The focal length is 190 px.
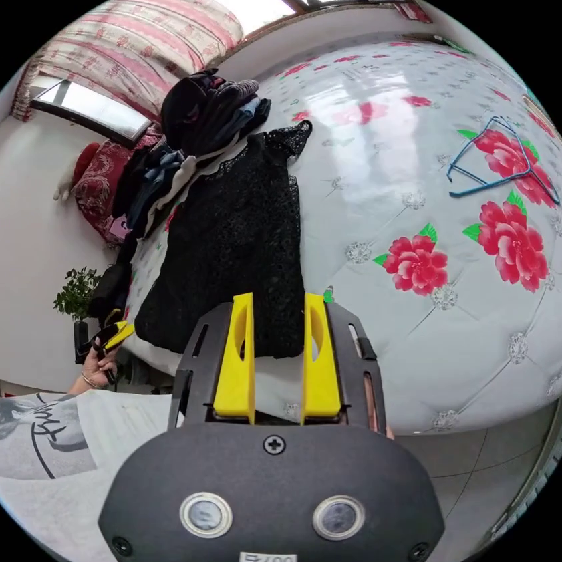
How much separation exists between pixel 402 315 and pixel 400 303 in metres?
0.016

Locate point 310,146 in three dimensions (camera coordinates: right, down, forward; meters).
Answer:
(0.078, -0.338, 0.403)

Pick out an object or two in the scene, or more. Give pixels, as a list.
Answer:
- potted plant [75,293]
- blue wire hanger [500,160]

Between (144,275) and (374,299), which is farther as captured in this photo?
(144,275)

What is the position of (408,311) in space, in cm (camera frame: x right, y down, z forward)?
(15.8, 3.3, 19.8)

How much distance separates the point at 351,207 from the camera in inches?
11.47

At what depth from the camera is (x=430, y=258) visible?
20.4cm

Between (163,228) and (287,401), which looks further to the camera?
(163,228)

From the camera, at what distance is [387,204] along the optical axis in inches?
10.23

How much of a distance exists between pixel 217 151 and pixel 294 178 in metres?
0.573

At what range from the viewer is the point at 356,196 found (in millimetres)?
294

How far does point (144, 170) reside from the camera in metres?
0.653

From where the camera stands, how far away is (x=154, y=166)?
702 millimetres

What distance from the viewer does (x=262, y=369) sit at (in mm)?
274

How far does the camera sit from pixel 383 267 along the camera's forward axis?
0.234 meters

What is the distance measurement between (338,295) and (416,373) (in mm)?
144

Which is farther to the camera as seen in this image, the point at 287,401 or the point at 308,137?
the point at 308,137

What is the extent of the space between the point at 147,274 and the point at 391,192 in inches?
37.14
